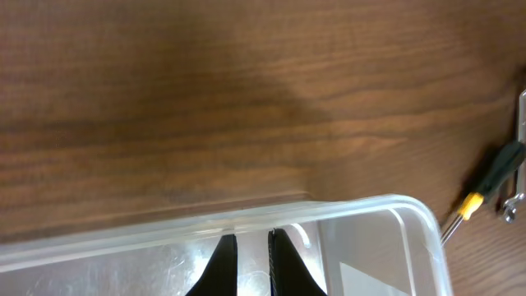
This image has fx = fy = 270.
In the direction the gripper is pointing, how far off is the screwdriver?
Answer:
It's 0.153 meters.
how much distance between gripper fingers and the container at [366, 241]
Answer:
0.138 meters in a straight line.
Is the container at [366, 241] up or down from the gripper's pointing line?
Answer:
Move the gripper down.
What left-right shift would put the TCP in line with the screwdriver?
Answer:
It's 0.234 meters to the right.
